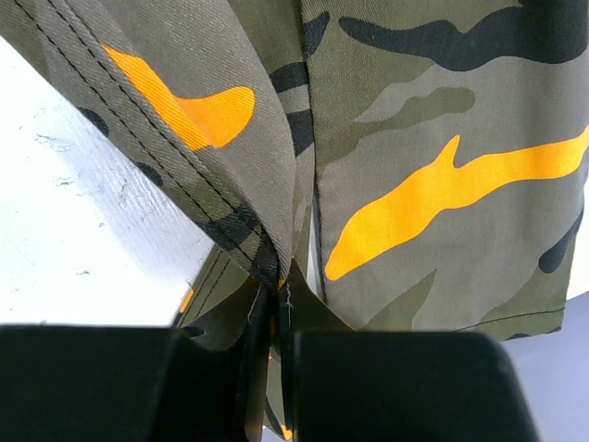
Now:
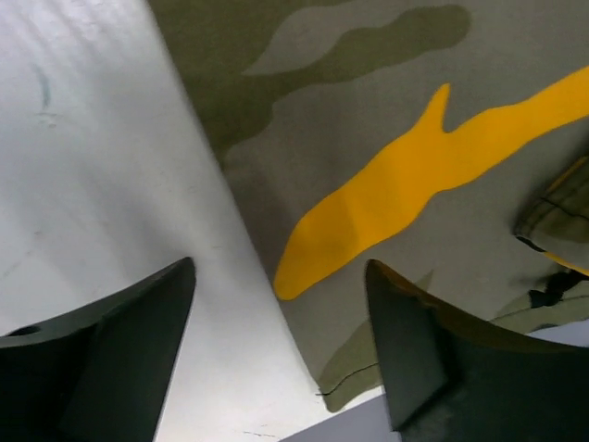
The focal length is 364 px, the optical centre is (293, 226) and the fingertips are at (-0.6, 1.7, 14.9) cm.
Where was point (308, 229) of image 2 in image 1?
[355, 226]
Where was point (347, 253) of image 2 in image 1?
[377, 248]
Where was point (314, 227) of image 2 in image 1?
[359, 225]
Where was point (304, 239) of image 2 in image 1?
[351, 233]
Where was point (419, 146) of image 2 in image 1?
[437, 175]
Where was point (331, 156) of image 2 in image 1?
[380, 174]
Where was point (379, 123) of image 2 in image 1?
[415, 155]
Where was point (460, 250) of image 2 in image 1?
[457, 257]
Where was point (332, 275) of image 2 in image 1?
[365, 265]
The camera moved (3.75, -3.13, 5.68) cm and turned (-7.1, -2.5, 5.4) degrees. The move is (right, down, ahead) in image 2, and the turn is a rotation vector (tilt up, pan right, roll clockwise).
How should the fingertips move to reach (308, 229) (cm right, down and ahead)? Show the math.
Match in image 1: (355, 226)
Lens distortion: small
With the camera's turn undone = (355, 226) rotated by (7.1, 2.5, -5.4) degrees = (370, 174)
Disparity in x = 370 − 308 = 62 px
Pixels from centre = 370 − 293 = 77 px
Depth = (focal length × move right − pixels from centre × move ahead) ÷ disparity = (364 × 3.75 − 77 × 5.68) ÷ 62 = (1365 − 437.36) ÷ 62 = 927.64 ÷ 62 = 15.0 cm
Right of the camera = (x − centre x) × depth ÷ focal length = (308 − 293) × 15.0 ÷ 364 = 0.6 cm
Down from the camera = (y − centre y) × depth ÷ focal length = (229 − 226) × 15.0 ÷ 364 = 0.1 cm
From the fingertips = (right, down, depth) − fingertips = (0.6, 0.1, 15.0) − (-0.6, 1.7, 14.9) = (1.2, -1.6, 0.1) cm
Between the fingers? maybe
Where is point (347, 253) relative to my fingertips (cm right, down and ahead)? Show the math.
Match in image 1: (377, 248)
Lens distortion: small
With the camera's turn undone = (377, 248) rotated by (7.1, 2.5, -5.4) degrees = (394, 194)
Disparity in y = 194 − 253 = -59 px
Pixels from centre = 194 − 226 = -32 px
Depth = (focal length × move down − pixels from centre × move ahead) ÷ disparity = (364 × (-3.13) − (-32) × 5.68) ÷ (-59) = (-1139.32 − (-181.76)) ÷ (-59) = -957.56 ÷ (-59) = 16.2 cm
Right of the camera = (x − centre x) × depth ÷ focal length = (347 − 293) × 16.2 ÷ 364 = 2.4 cm
Down from the camera = (y − centre y) × depth ÷ focal length = (253 − 226) × 16.2 ÷ 364 = 1.2 cm
From the fingertips = (right, down, depth) − fingertips = (2.4, 1.2, 16.2) − (-0.6, 1.7, 14.9) = (3.0, -0.5, 1.3) cm
Between the fingers? maybe
